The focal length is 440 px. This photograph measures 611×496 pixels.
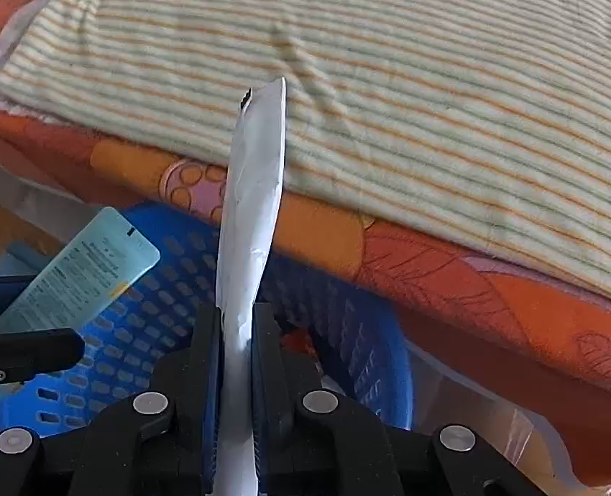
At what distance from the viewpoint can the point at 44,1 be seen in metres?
0.299

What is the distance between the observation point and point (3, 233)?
1.982ft

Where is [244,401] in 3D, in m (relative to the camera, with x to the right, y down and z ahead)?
(-0.013, 0.037, 0.101)

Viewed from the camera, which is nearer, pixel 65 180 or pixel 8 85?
pixel 8 85

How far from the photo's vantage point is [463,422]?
16.29 inches

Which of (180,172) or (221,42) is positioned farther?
(221,42)

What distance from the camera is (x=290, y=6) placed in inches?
9.57

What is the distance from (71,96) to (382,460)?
10.69 inches

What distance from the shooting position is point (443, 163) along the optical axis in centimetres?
19.6

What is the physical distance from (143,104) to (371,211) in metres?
0.144

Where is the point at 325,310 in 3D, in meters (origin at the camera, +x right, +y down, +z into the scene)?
(0.016, 0.048, 0.334)

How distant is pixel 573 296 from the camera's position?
0.558 feet

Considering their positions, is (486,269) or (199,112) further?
(199,112)

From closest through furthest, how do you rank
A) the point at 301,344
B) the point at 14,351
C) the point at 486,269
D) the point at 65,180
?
the point at 14,351 → the point at 486,269 → the point at 65,180 → the point at 301,344

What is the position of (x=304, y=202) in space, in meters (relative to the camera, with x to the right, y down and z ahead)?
(0.000, -0.021, 0.200)

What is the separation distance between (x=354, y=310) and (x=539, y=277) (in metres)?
0.117

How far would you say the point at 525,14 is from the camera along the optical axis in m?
0.225

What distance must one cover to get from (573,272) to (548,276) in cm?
1.2

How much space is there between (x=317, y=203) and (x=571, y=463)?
301 mm

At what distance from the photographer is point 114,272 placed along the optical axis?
0.173m

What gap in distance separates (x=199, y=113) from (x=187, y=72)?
1.37 inches

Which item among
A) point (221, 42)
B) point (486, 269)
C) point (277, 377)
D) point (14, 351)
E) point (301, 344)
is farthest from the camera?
point (301, 344)

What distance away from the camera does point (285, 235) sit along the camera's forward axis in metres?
0.197
